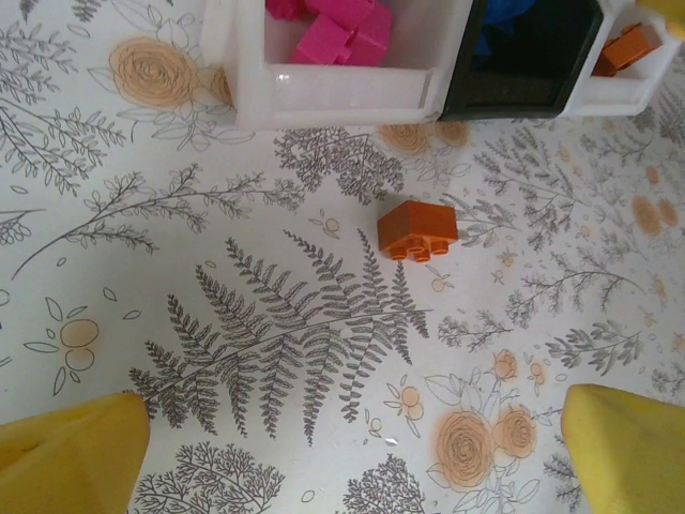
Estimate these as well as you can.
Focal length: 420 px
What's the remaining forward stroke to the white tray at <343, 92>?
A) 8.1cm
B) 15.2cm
B) 15.2cm
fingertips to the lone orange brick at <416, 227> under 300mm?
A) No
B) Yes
B) Yes
